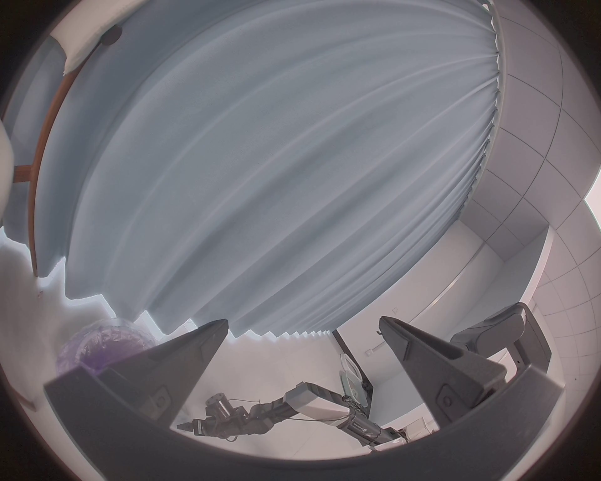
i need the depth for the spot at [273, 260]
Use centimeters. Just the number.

58.4

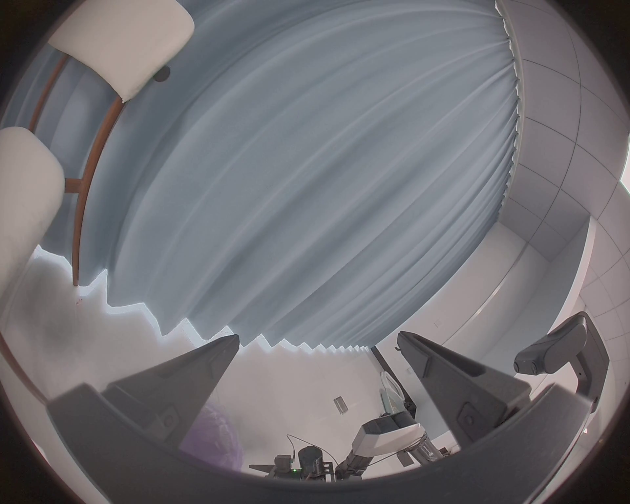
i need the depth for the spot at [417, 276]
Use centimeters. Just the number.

117.3

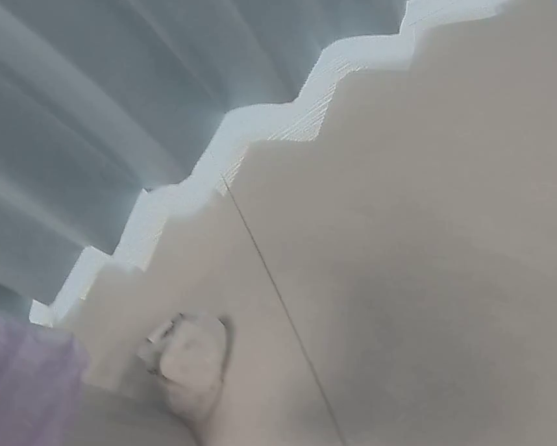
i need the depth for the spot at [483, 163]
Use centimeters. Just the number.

33.2

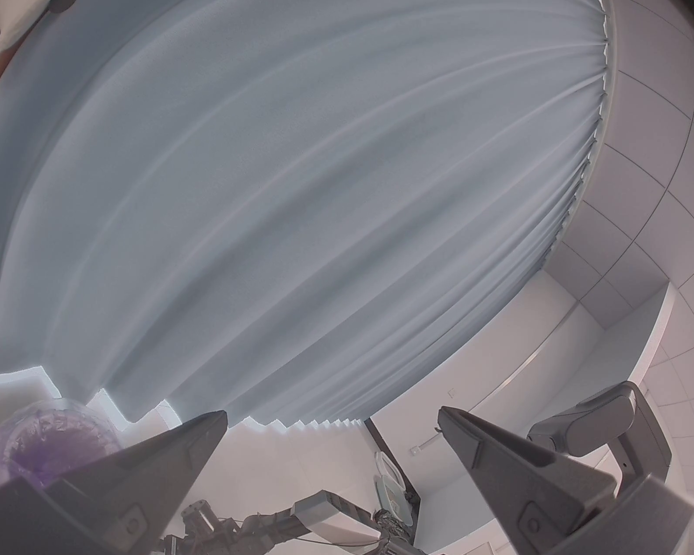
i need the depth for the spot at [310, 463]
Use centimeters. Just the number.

96.7

